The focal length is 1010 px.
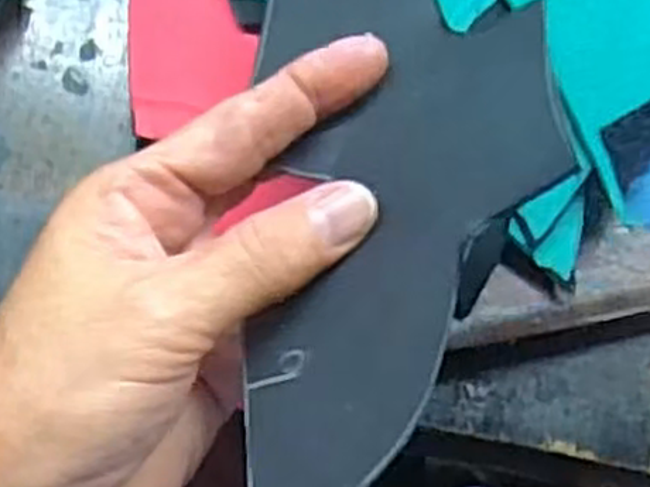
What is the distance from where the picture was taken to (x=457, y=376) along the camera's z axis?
0.34 metres

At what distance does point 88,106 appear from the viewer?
348 mm

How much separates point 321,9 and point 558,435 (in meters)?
0.16

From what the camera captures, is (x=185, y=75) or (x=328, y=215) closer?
(x=328, y=215)

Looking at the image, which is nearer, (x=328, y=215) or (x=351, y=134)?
(x=328, y=215)

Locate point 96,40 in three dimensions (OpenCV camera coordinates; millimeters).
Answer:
(-82, -73, 355)

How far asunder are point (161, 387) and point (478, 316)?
0.13 meters

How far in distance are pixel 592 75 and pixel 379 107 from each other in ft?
0.29

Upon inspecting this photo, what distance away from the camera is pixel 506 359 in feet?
1.14

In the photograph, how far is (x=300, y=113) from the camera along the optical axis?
0.27 metres

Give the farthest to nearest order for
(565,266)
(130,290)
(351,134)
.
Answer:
(565,266) → (351,134) → (130,290)

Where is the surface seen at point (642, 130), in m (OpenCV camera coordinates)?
(0.064, -0.023, 0.215)

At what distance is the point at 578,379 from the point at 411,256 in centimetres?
13.9

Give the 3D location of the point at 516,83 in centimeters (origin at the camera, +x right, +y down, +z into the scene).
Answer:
(4.4, -3.8, 24.5)

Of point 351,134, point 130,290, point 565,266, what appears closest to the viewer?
point 130,290

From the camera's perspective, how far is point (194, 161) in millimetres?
253

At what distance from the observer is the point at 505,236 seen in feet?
1.05

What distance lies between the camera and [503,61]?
9.93 inches

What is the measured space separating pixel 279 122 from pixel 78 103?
11.5 cm

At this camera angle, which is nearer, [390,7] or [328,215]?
[328,215]

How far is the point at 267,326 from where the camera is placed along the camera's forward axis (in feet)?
0.81

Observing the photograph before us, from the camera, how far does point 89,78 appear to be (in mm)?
351

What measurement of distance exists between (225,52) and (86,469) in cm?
16.4
